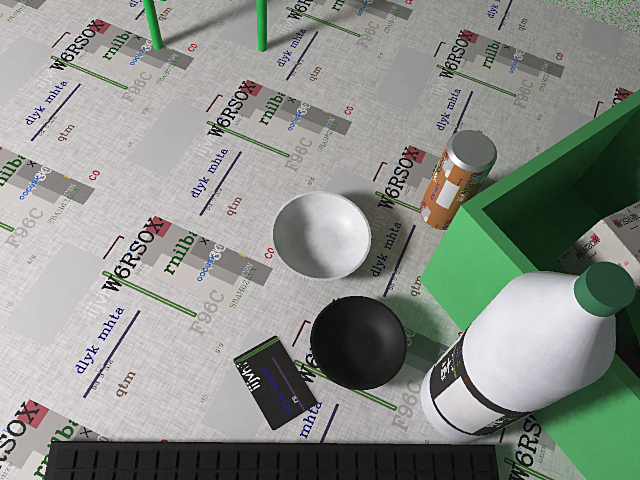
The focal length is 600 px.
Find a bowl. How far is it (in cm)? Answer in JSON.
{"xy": [358, 343], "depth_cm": 64.7}
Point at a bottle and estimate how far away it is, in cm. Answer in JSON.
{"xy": [527, 350], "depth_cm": 40.1}
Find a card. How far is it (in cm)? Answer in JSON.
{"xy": [275, 382], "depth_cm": 62.4}
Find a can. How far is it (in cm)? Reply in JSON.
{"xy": [457, 176], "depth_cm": 62.2}
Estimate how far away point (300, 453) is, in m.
0.578
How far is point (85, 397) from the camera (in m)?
0.604
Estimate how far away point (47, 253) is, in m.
0.672
